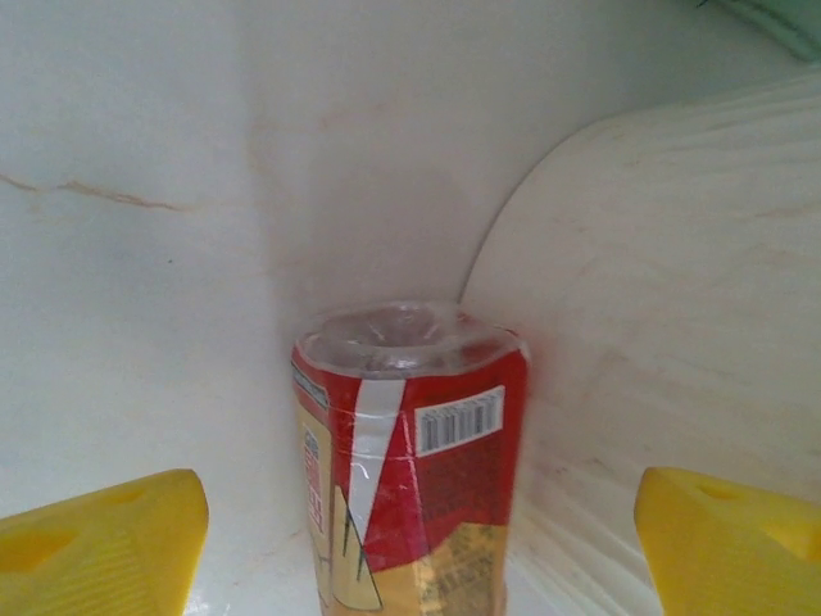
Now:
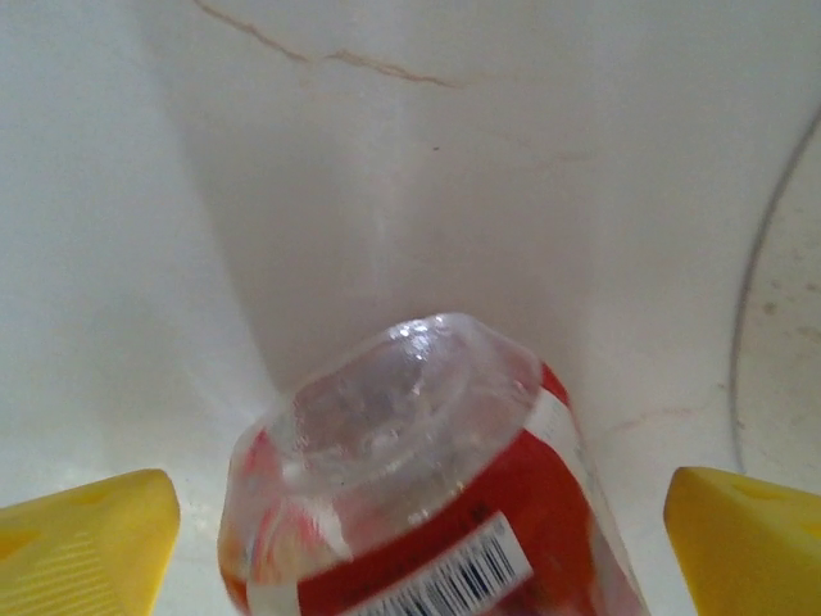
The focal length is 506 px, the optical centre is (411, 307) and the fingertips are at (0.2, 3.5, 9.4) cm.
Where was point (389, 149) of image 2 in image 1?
[124, 263]
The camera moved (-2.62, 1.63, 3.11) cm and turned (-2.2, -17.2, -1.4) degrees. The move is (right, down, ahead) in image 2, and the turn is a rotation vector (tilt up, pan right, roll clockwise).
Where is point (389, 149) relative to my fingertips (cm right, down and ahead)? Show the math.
In image 1: (124, 263)
Lens distortion: small
With the camera's turn undone = (124, 263) rotated by (2.2, 17.2, 1.4) degrees = (301, 245)
Shift in y = 245 - 149 = 96 px
Pixels from centre = 245 - 307 = -62 px
Depth = (focal length · move down - pixels from centre · move ahead) / shift = (506 · 1.63 - (-62) · 3.11) / 96 = (824.78 - (-192.82)) / 96 = 1017.6 / 96 = 10.6 cm
Right of the camera = (x - centre x) · depth / focal length = (389 - 411) · 10.6 / 506 = -0.5 cm
Down from the camera = (y - centre y) · depth / focal length = (149 - 307) · 10.6 / 506 = -3.3 cm
Offset = (right, down, depth) - fingertips = (-0.5, -3.3, 10.6) - (0.2, 3.5, 9.4) = (-0.7, -6.8, 1.2) cm
Between the fingers? no
